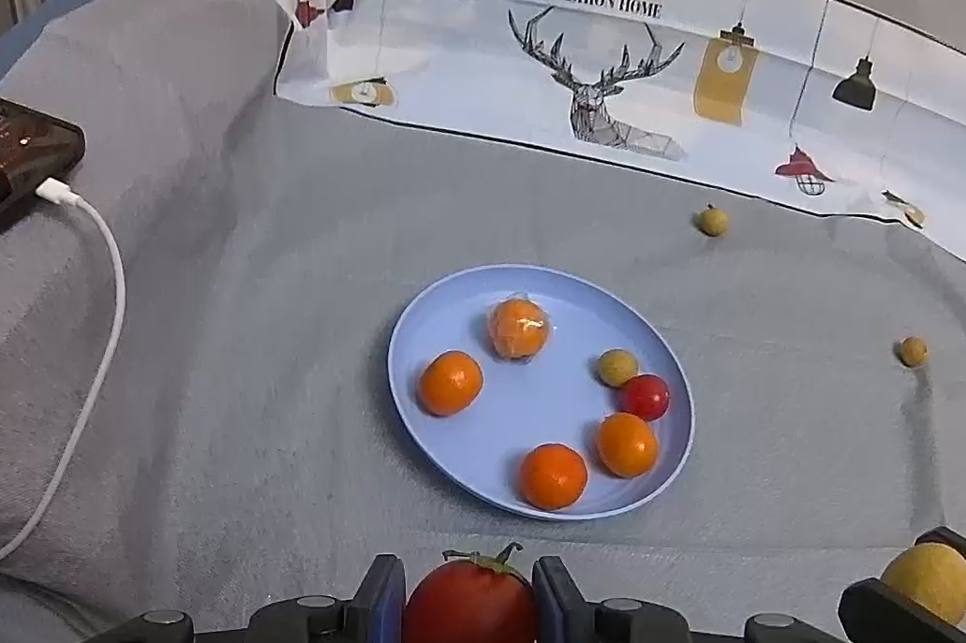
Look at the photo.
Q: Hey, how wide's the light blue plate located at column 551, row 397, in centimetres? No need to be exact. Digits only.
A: 20
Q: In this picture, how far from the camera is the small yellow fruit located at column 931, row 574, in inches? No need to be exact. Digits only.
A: 6
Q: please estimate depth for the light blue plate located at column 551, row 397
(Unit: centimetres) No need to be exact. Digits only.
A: 44
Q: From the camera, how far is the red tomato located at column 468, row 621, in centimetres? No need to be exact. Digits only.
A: 13
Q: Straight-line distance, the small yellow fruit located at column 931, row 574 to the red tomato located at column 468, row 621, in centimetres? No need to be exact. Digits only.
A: 11
